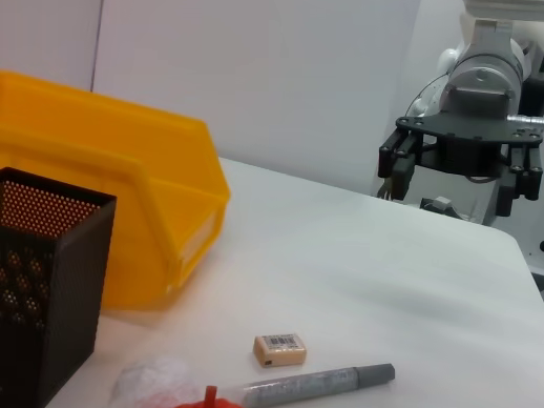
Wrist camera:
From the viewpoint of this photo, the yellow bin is 0.43 meters away.
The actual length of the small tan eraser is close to 0.04 meters.
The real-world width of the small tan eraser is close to 0.02 meters.
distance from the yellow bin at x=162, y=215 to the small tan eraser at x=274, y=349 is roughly 0.12 meters
